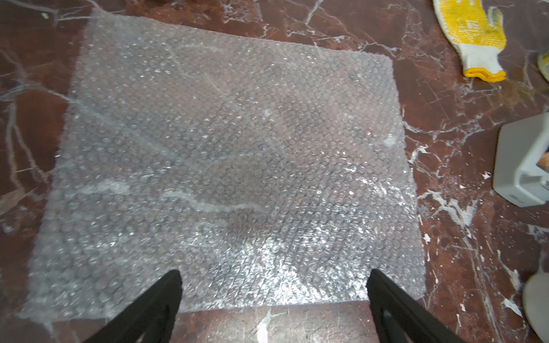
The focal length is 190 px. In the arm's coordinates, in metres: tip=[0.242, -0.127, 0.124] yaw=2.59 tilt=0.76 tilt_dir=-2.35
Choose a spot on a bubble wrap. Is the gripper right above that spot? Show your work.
Bubble wrap: at (231, 170)
Going straight down, the gripper lands at: (251, 251)
Gap right in the image ≈ -0.024 m
Gap up in the image ≈ 0.081 m
Image right, in the arm's axes = (cos(yaw), sin(yaw)) = (cos(2.59), sin(2.59)) = (-0.852, 0.524)
Image up, in the arm's axes = (-sin(yaw), cos(yaw)) = (-0.524, -0.852)
Move = gap right × image right + gap up × image up = -0.024 × (-0.852, 0.524) + 0.081 × (-0.524, -0.852) = (-0.022, -0.082) m
New position = tip + move = (0.242, -0.127) + (-0.022, -0.082) = (0.220, -0.209) m
Length of the move = √((-0.022)² + (-0.082)²) = 0.085 m
Lined up (within 0.02 m)? 0.085 ≥ 0.02, so no
